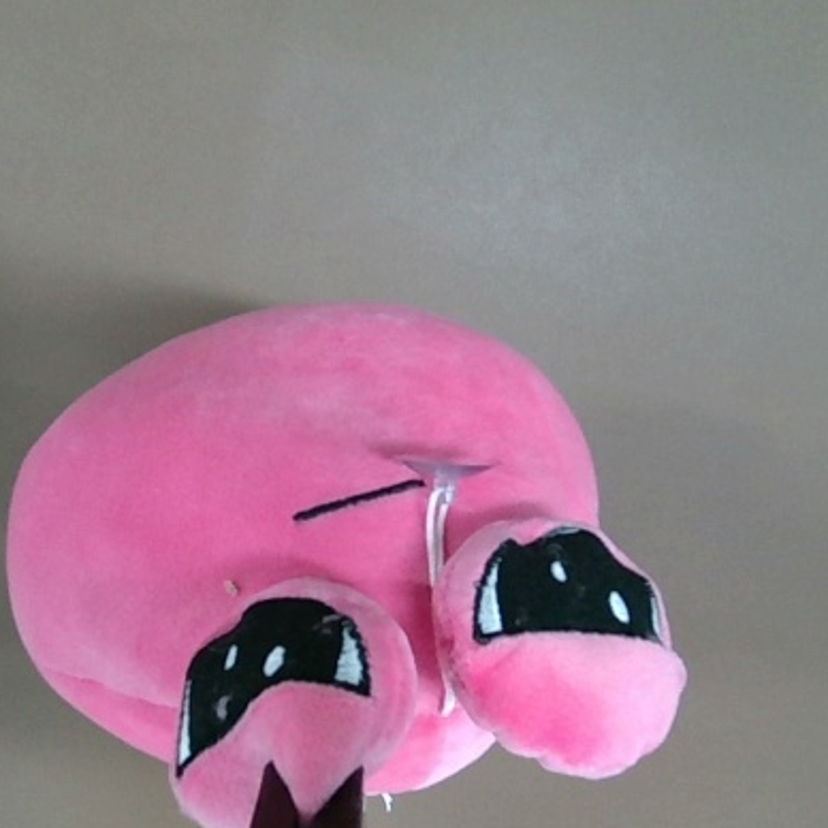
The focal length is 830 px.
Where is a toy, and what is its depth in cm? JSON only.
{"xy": [308, 547], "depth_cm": 19.5}
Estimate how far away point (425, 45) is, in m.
0.436
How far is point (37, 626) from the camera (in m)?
0.213
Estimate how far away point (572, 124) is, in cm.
44.8
